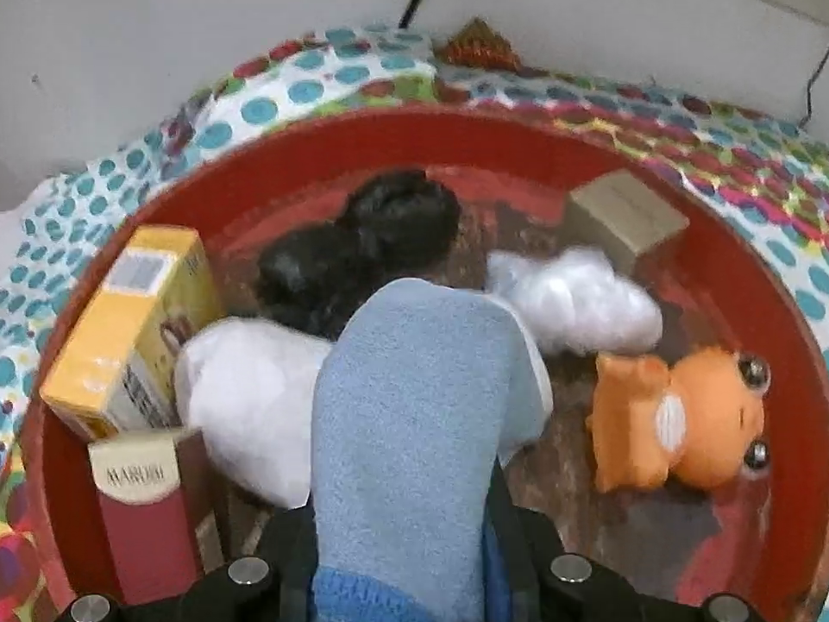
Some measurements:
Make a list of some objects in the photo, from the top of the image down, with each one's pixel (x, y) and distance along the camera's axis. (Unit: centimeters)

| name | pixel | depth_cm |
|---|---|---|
| small brown box | [615, 212] | 21.9 |
| black sock bundle | [311, 279] | 20.8 |
| white plastic bag bundle | [575, 301] | 19.6 |
| yellow cardboard box | [113, 374] | 15.4 |
| white plastic bag bundle | [248, 385] | 15.8 |
| orange rubber toy | [699, 421] | 16.2 |

